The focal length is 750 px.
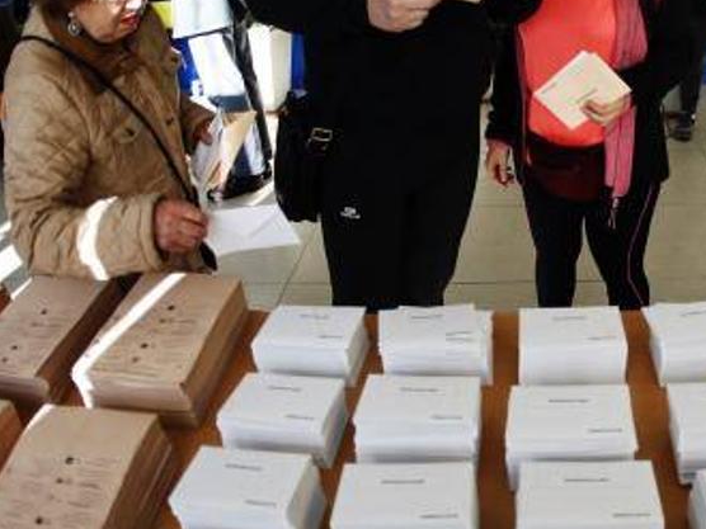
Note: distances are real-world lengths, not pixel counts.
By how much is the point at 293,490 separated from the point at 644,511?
0.53m

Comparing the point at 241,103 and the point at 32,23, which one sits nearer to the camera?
the point at 32,23

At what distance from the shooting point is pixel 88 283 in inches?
70.9

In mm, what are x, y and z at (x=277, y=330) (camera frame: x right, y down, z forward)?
(-131, 127, 1582)

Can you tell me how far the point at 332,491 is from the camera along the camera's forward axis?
139cm

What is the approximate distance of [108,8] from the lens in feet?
5.45

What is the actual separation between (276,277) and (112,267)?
2.07 metres

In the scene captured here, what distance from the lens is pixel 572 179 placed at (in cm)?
211

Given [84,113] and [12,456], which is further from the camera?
[84,113]

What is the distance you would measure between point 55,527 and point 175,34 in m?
1.89

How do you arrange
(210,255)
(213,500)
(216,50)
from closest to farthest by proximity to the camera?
1. (213,500)
2. (210,255)
3. (216,50)

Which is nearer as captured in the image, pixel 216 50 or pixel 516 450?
pixel 516 450

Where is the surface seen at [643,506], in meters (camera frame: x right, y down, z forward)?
(0.44, 0.36, 1.08)

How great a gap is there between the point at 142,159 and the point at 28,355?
1.51 feet

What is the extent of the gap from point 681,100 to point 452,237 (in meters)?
3.44

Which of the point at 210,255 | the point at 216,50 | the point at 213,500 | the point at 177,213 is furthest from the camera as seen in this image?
the point at 216,50

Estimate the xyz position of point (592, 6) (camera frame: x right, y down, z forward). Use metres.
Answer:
(0.65, -0.70, 1.92)

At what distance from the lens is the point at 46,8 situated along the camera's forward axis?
65.0 inches

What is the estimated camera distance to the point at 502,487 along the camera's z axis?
132cm

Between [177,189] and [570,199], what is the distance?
1.06 m

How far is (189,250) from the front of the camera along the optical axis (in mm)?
1758

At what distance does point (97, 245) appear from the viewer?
1.64 m

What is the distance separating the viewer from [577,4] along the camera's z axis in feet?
6.33
